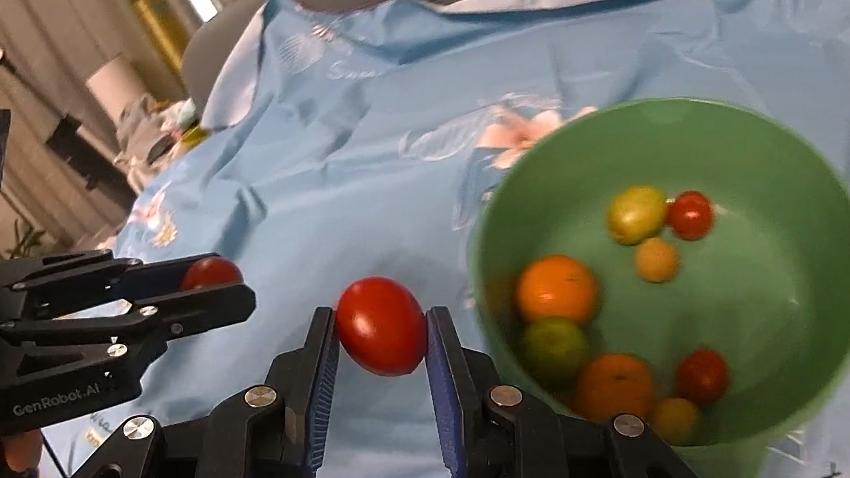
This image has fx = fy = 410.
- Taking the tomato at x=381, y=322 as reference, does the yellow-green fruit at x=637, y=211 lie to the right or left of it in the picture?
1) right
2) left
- 1
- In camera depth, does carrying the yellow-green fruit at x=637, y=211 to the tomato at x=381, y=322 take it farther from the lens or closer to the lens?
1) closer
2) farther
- 1
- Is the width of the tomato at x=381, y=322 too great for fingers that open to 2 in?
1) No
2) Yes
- 1
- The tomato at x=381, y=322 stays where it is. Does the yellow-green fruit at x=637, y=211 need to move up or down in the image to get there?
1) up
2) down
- 2
